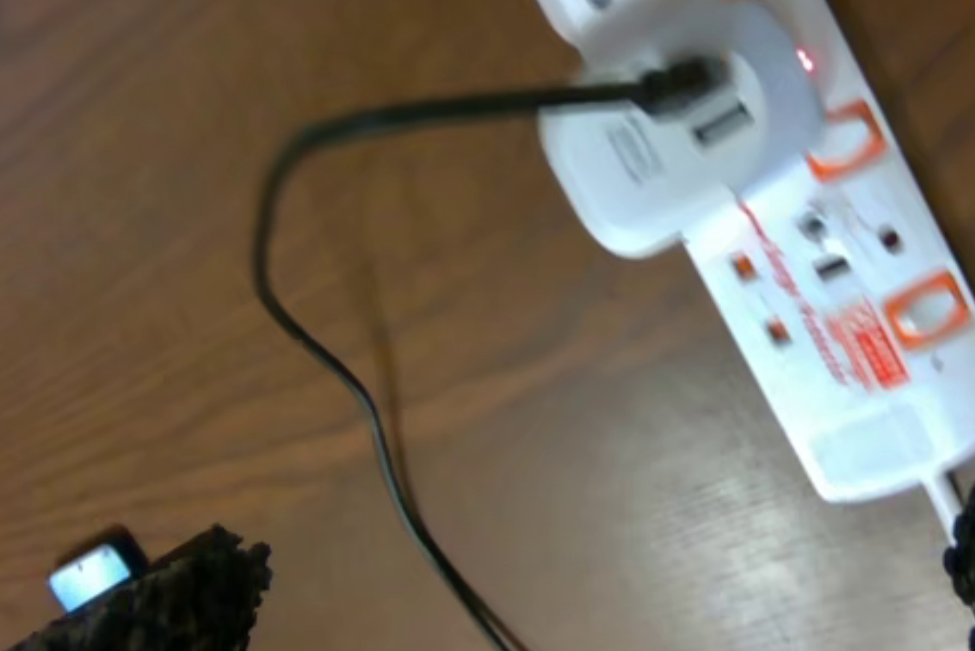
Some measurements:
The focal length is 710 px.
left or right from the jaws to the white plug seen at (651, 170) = right
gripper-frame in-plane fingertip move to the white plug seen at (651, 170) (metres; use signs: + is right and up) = (0.019, 0.029)
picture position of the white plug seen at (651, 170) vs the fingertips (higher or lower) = higher
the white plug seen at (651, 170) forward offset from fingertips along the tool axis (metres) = 0.106
